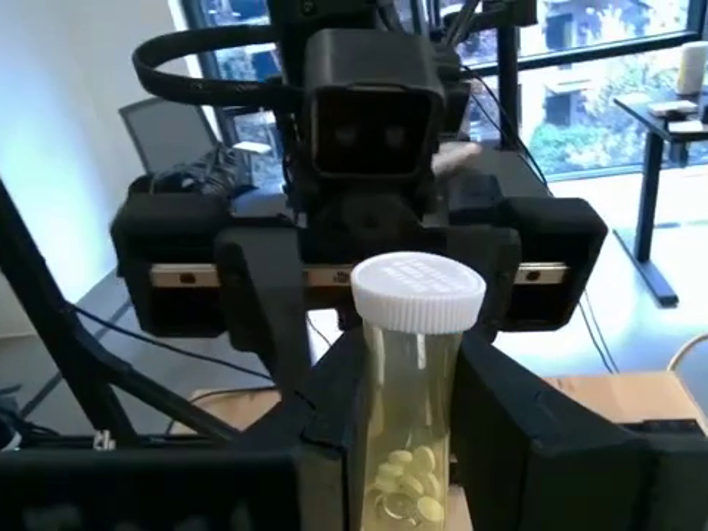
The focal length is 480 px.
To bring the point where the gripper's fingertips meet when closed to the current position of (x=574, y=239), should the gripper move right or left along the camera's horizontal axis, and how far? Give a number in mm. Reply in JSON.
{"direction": "right", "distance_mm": 77}

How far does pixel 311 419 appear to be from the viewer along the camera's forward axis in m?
0.07

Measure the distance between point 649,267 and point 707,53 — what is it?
104.2cm

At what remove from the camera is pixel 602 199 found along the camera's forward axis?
120.35 inches

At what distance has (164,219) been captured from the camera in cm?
17.0

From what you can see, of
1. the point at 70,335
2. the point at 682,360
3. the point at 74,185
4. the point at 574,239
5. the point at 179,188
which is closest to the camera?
the point at 574,239

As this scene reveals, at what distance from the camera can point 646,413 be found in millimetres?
619

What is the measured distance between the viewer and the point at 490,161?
1105 mm

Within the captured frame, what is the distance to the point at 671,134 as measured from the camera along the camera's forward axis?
71.22 inches

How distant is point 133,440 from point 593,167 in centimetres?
360.5

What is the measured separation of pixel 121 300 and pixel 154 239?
122.99 inches

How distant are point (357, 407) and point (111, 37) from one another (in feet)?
11.65

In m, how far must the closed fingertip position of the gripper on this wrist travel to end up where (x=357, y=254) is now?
0.07

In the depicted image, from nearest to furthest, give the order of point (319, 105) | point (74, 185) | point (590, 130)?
point (319, 105) → point (74, 185) → point (590, 130)

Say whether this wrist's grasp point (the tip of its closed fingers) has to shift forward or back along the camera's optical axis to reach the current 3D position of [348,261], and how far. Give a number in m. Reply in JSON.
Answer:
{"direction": "forward", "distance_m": 0.070}

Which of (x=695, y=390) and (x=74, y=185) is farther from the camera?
(x=74, y=185)

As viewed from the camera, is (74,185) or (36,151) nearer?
(36,151)

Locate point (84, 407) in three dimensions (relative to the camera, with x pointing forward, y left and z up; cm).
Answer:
(60.7, 34.1, -18.1)

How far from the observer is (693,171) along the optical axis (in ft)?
10.45

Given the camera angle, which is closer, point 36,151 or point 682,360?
point 682,360

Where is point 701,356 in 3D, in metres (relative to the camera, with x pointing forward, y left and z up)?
(1.822, -1.355, -0.354)

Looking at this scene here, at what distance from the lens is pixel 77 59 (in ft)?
9.81

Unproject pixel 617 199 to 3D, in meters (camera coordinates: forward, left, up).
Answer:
(3.022, -1.690, 0.421)

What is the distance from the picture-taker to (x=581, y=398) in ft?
2.19

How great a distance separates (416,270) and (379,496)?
0.05 meters

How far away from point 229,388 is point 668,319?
1.98 m

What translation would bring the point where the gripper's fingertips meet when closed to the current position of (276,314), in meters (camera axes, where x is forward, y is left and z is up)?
(0.044, 0.037, 0.003)
